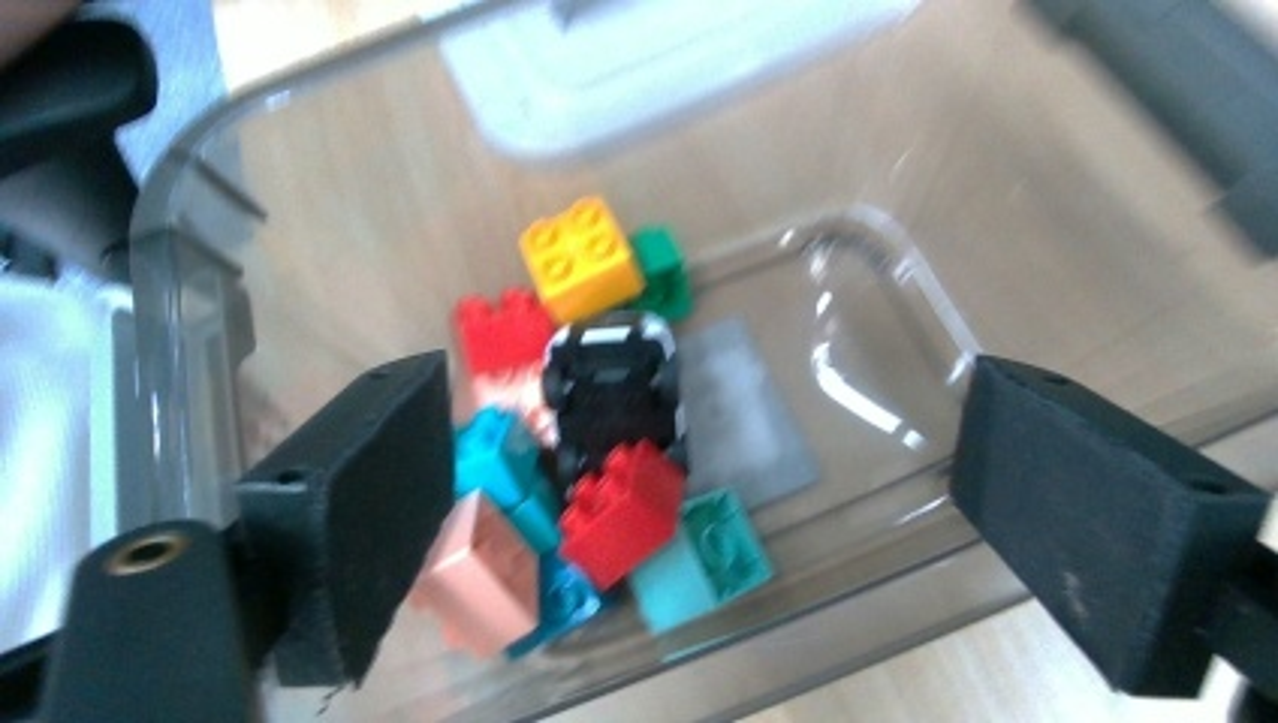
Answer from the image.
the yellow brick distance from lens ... 9 inches
